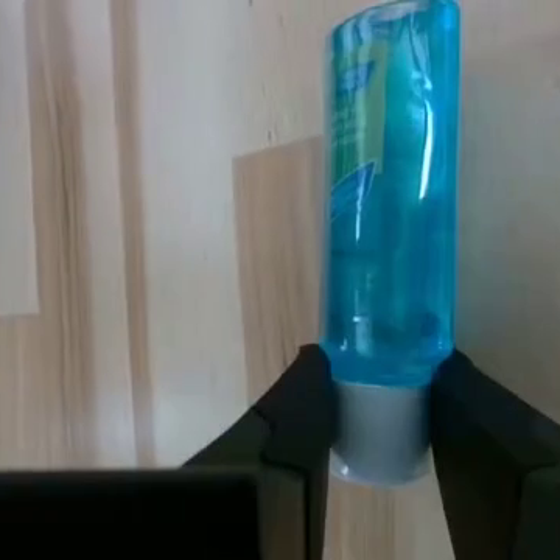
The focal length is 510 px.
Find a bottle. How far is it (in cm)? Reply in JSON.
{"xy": [391, 92], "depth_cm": 9.2}
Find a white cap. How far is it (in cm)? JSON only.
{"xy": [381, 445], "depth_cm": 9.1}
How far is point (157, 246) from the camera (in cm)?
14.7
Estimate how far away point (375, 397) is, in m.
0.091
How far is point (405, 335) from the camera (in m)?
0.091
